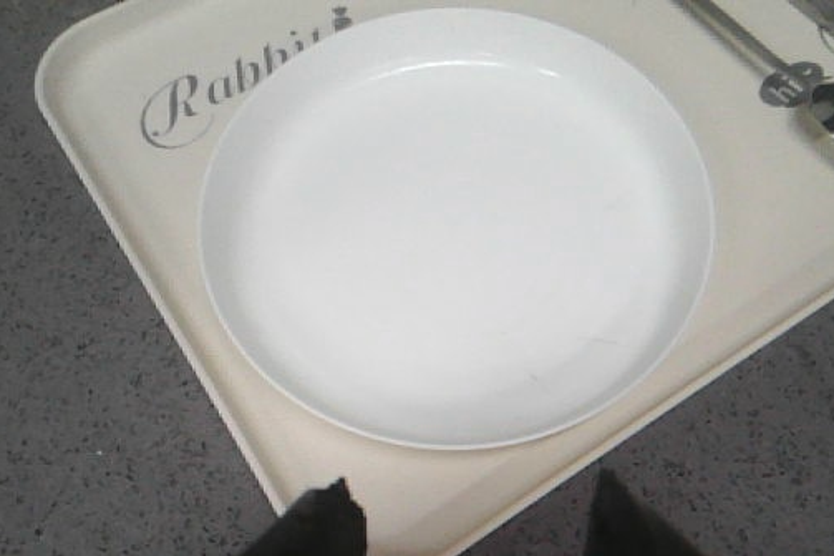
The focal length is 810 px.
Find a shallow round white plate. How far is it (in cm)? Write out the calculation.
Position in the image: (458, 216)
Opposite edges: (201, 229), (712, 229)
Span in the image = 712 - 201 = 511 px
Actual span: about 18.5 cm
Distance = focal length * actual span / span in the image = 810 * 18.5 / 511 = 29.3 cm
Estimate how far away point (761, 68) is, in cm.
34.4
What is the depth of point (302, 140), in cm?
32.4
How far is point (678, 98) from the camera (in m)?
0.337
